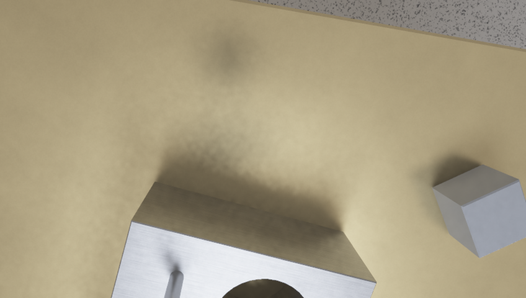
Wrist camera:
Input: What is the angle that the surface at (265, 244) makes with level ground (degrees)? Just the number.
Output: 90
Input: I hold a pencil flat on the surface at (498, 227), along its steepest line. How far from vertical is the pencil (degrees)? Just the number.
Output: 90
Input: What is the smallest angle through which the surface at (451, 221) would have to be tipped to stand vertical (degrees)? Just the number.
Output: 0
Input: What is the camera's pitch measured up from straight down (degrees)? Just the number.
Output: 13
